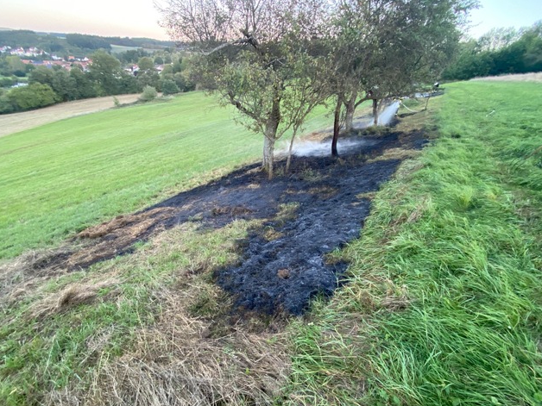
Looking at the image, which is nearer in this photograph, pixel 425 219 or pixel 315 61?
pixel 425 219

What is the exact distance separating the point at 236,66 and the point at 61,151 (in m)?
26.5

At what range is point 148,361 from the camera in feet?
9.86

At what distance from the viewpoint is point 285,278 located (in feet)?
13.9

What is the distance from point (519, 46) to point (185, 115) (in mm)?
63996

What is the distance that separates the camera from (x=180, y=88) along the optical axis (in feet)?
226

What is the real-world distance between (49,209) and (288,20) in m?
12.8

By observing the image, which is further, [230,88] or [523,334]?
[230,88]

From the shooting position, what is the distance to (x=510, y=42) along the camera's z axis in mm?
64097

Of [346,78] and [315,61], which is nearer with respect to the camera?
[315,61]

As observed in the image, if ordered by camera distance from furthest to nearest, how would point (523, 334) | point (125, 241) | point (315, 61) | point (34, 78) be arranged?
1. point (34, 78)
2. point (315, 61)
3. point (125, 241)
4. point (523, 334)

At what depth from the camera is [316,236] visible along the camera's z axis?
5.31 metres

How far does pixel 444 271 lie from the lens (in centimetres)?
353

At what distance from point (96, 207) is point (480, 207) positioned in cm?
1262

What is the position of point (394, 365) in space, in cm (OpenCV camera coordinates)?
(114, 150, 250)

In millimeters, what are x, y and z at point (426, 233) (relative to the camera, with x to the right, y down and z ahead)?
(2440, 483, 4349)

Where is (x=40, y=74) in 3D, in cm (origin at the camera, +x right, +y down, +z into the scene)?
(-5424, -3021, 6270)

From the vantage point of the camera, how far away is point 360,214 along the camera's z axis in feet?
19.5

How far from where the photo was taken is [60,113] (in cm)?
5524

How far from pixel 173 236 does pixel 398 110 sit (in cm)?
2472

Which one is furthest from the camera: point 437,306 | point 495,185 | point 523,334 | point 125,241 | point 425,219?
point 125,241

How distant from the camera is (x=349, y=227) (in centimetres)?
540

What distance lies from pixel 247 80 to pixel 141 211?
6015mm
